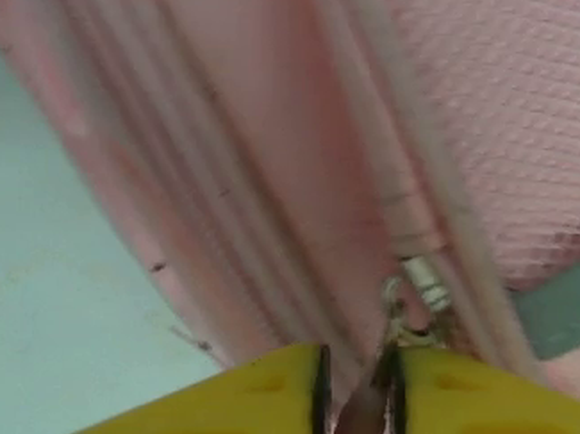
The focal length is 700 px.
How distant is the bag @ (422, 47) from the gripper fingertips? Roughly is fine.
The separation between the fingertips and the bag measures 2 inches.
